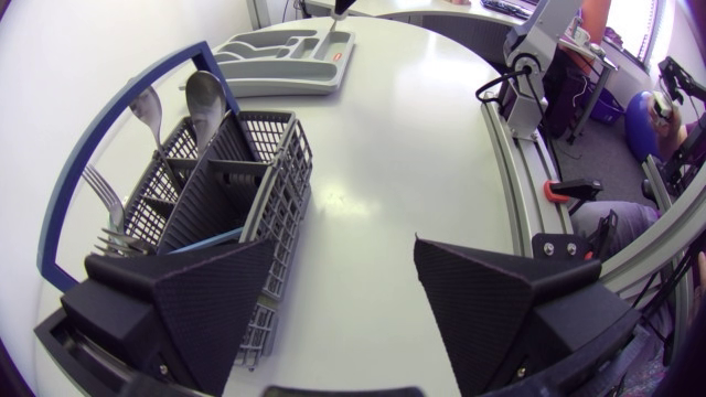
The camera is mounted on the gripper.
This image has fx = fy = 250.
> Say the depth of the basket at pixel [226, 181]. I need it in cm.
Roughly 23 centimetres
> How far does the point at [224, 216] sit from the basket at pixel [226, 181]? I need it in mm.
Roughly 40 millimetres
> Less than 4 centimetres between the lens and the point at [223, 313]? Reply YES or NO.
NO
